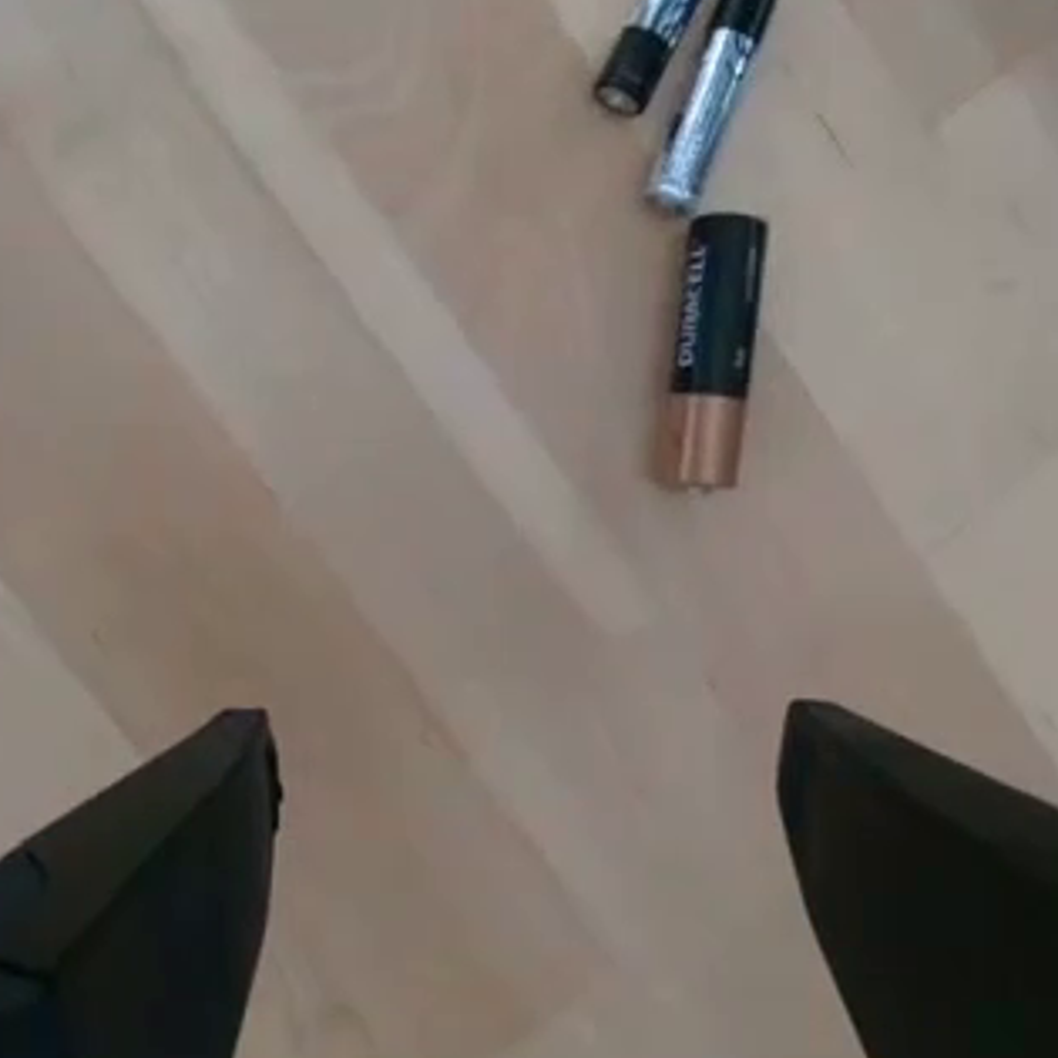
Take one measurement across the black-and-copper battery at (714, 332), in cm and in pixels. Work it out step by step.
Actual size ≈ 4.8 cm
Edge pixels: (694, 487), (730, 217)
Size in pixels = sqrt((730 - 694)^2 + (487 - 217)^2) = 272 px
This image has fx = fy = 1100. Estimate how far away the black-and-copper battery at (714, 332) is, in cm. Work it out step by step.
Distance = focal length * actual size / size in pixels = 1100 * 4.8 / 272 = 19.4 cm
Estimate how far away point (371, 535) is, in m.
0.202
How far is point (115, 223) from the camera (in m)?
0.194
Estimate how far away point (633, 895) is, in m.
0.212
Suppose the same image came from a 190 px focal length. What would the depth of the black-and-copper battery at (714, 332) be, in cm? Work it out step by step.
Distance = focal length * actual size / size in pixels = 190 * 4.8 / 272 = 3.4 cm
